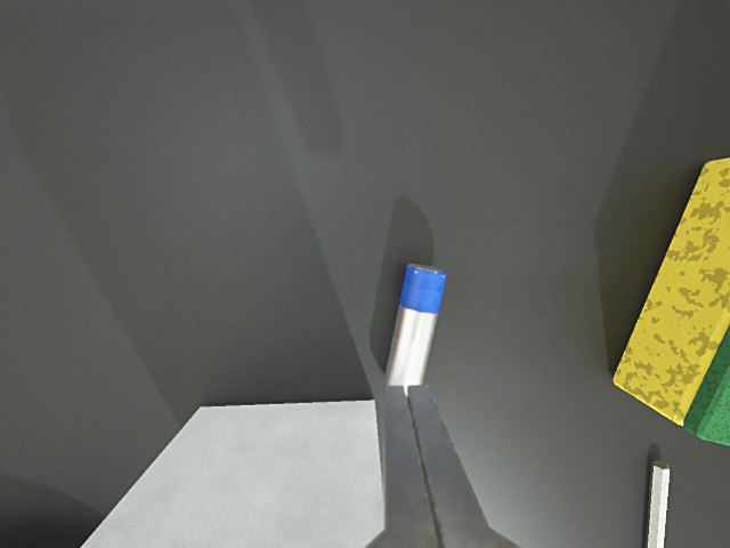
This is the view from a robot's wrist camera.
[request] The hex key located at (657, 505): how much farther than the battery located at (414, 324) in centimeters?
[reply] 2.6 centimetres
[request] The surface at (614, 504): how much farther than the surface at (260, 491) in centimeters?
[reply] 5.3 centimetres
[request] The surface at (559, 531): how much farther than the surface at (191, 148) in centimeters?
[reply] 3.1 centimetres
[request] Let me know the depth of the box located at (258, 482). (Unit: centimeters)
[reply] 8.8 centimetres
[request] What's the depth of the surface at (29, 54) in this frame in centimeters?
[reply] 10.4 centimetres
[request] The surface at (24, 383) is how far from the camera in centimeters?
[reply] 12.3 centimetres
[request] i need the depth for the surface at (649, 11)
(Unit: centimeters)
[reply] 10.5 centimetres
